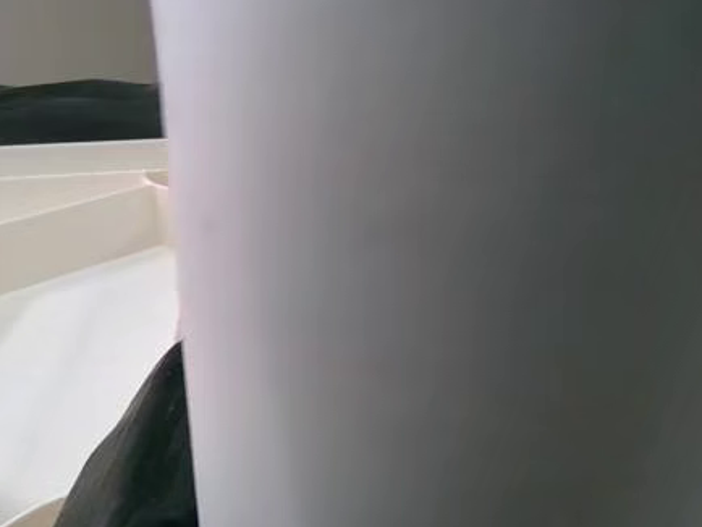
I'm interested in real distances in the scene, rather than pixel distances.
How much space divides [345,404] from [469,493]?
13mm

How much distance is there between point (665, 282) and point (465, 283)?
1.4 centimetres

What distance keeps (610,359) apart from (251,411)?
0.030m

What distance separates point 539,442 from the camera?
0.171 feet

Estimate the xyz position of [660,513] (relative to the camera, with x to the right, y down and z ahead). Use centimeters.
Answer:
(2.7, 2.2, 5.7)

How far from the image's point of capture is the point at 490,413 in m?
0.051

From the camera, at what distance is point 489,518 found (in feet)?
0.182

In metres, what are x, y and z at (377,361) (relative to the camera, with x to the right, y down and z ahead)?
(0.002, 0.008, 0.051)

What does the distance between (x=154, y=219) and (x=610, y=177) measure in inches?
12.22

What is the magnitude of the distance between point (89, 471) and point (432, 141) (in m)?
0.051

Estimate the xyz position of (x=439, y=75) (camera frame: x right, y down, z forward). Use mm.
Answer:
(6, -12, 43)

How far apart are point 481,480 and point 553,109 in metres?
0.030

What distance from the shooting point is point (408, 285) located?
1.90 inches

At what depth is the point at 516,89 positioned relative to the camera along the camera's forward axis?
0.139 ft

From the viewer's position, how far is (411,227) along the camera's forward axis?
0.152 ft

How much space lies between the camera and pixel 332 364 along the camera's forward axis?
5.2 centimetres

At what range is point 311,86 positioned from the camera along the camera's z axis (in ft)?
0.149

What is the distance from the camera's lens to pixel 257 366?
5.5 cm
